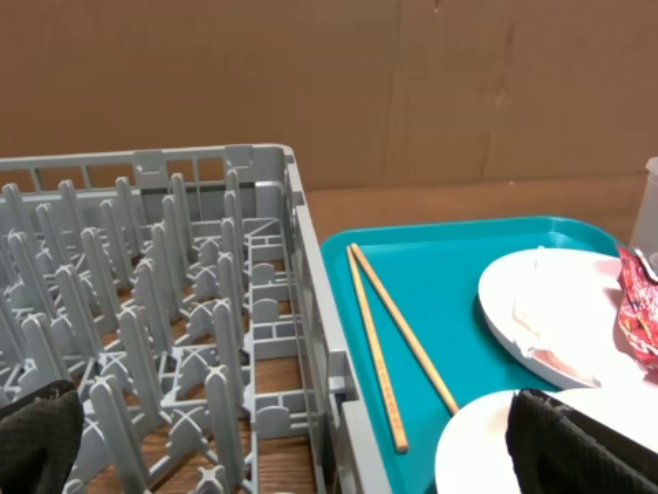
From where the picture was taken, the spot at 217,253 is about 16.9 inches away.
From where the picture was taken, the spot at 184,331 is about 13.8 inches away.
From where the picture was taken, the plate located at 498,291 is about 15.1 inches away.
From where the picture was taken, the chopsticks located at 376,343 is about 13.5 inches away.
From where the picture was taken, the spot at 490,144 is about 24.5 inches away.
